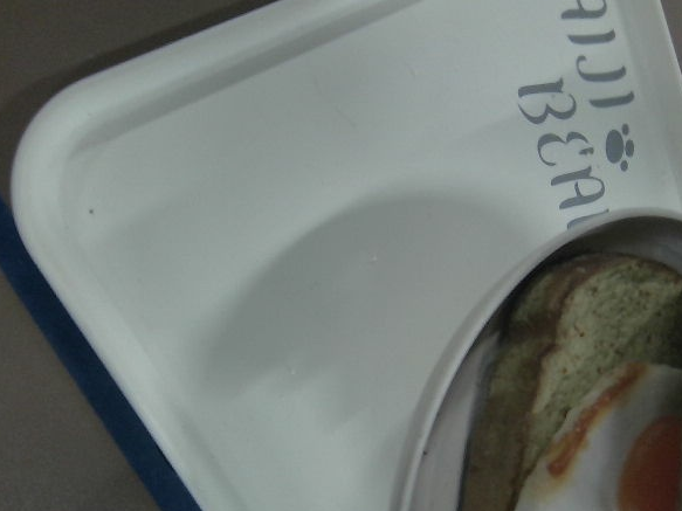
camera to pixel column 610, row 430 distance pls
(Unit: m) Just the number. 0.165
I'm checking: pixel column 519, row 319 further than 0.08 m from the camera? Yes.
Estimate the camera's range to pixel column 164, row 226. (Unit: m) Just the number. 0.161
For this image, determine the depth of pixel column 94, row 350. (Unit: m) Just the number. 0.154
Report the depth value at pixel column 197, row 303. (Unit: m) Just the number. 0.165
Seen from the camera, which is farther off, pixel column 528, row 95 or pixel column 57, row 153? pixel column 528, row 95
